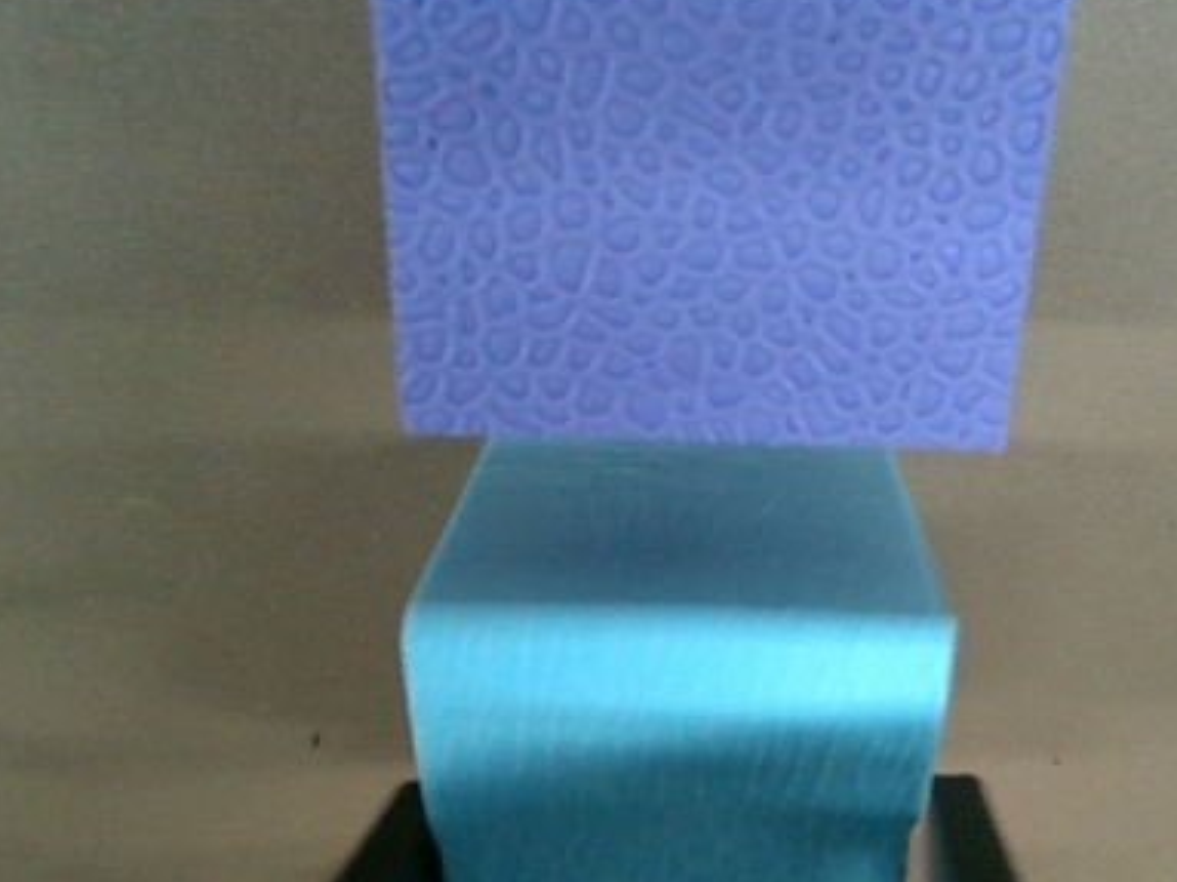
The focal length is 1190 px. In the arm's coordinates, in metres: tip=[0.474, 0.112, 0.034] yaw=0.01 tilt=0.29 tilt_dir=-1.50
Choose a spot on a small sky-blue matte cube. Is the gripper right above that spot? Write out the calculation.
Small sky-blue matte cube: pixel (668, 736)
Going straight down, the gripper lands at: (691, 834)
Offset right in the picture ~ -0.001 m
Offset up in the picture ~ 0.036 m
Picture right, in the arm's axes = (cos(yaw), sin(yaw)) = (cos(0.01), sin(0.01)) = (1.000, 0.010)
Picture up, in the arm's axes = (-sin(yaw), cos(yaw)) = (-0.010, 1.000)
Move = offset right * picture right + offset up * picture up = -0.001 * (1.000, 0.010) + 0.036 * (-0.010, 1.000) = (-0.001, 0.036) m
Goal = tip + move = (0.474, 0.112) + (-0.001, 0.036) = (0.473, 0.148) m
Distance to move = sqrt((-0.001)**2 + 0.036**2) = 0.036 m
Lined up (within 0.02 m)? 0.036 >= 0.02, so no
